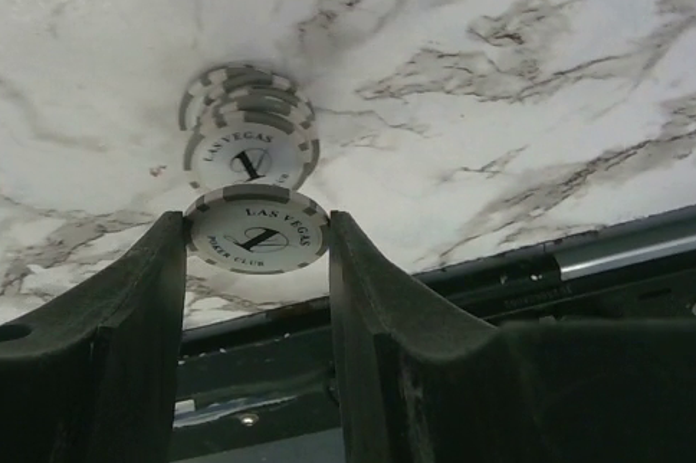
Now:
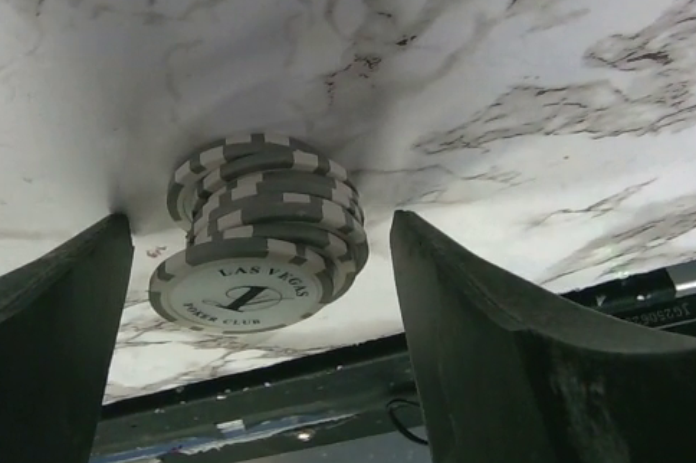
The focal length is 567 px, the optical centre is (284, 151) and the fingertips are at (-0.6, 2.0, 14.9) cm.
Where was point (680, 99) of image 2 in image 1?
[534, 75]
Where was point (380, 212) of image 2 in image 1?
[331, 148]
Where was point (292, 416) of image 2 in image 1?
[239, 397]
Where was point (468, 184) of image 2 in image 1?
[394, 132]
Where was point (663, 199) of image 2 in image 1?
[536, 166]
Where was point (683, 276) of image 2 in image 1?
[567, 260]
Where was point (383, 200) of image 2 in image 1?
[333, 138]
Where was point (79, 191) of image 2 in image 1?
[114, 102]
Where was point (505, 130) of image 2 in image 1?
[418, 85]
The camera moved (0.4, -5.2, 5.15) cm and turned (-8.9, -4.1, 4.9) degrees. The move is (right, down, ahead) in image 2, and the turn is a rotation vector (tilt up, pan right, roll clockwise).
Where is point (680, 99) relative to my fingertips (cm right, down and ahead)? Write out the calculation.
Same point in image 1: (534, 75)
Lens distortion: small
Corrected for the turn = (534, 75) rotated by (8.9, 4.1, -4.9) degrees = (583, -47)
Disparity in y = -47 - 99 = -146 px
Pixels from centre = -47 - 151 = -198 px
Depth = (focal length · move down - pixels from centre · move ahead) / disparity = (567 · (-5.2) - (-198) · 5.15) / (-146) = (-2948.4 - (-1019.7)) / (-146) = -1928.7 / (-146) = 13.2 cm
Right of the camera ≈ 9.4 cm
Down from the camera ≈ -1.2 cm
Offset = (right, down, depth) - fingertips = (9.4, -1.2, 13.2) - (-0.6, 2.0, 14.9) = (10.0, -3.2, -1.7) cm
Between the fingers? no
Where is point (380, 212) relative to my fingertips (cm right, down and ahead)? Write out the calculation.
Same point in image 1: (331, 148)
Lens distortion: small
Corrected for the turn = (331, 148) rotated by (8.9, 4.1, -4.9) degrees = (369, 53)
Disparity in y = 53 - 212 = -159 px
Pixels from centre = 53 - 151 = -98 px
Depth = (focal length · move down - pixels from centre · move ahead) / disparity = (567 · (-5.2) - (-98) · 5.15) / (-159) = (-2948.4 - (-504.7)) / (-159) = -2443.7 / (-159) = 15.4 cm
Right of the camera = (x - centre x) · depth / focal length = (380 - 284) · 15.4 / 567 = 2.6 cm
Down from the camera = (y - centre y) · depth / focal length = (212 - 151) · 15.4 / 567 = 1.7 cm
Offset = (right, down, depth) - fingertips = (2.6, 1.7, 15.4) - (-0.6, 2.0, 14.9) = (3.2, -0.3, 0.5) cm
Between the fingers? maybe
